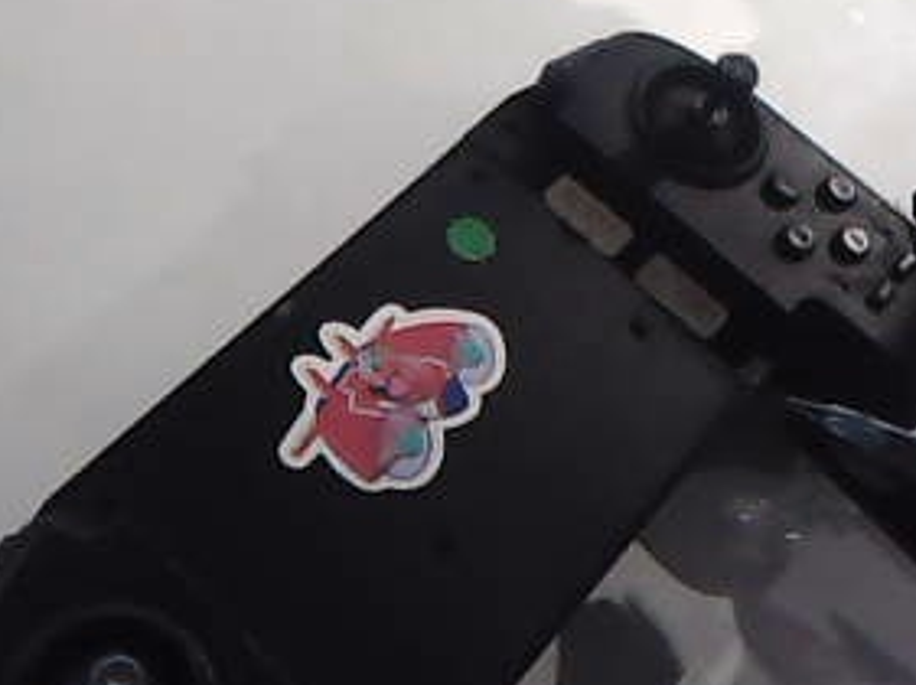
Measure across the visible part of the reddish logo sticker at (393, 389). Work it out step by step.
Real size ≈ 3.6 cm
Edges: (379, 487), (406, 309)
Apparent size = √((406 − 379)² + (487 − 309)²) = 180 px
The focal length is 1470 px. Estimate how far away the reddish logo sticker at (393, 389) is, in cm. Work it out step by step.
Distance from the camera = focal length × real size / apparent size = 1470 × 3.6 / 180 = 29.4 cm
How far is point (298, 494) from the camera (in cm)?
26.9
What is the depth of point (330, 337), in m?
0.288
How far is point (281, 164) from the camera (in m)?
0.335
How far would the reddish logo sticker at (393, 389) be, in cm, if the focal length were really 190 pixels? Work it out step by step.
Distance from the camera = focal length × real size / apparent size = 190 × 3.6 / 180 = 3.8 cm
